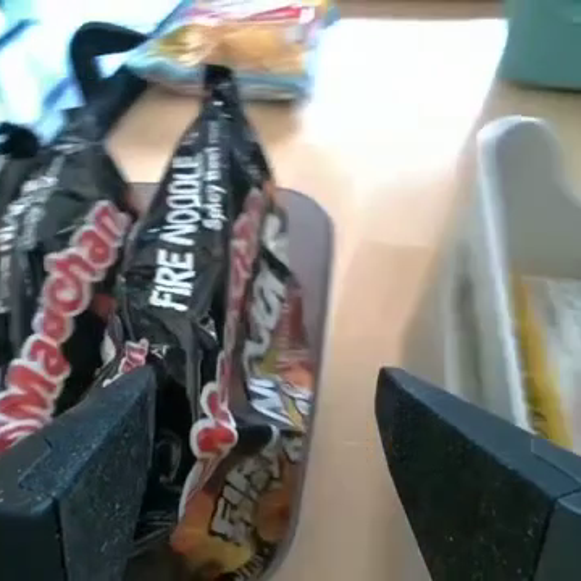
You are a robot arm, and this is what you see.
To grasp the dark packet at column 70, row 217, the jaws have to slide left.
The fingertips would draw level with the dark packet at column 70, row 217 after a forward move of 6.6cm.
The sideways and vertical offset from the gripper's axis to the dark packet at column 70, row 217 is 5.6cm left and 2.3cm up.
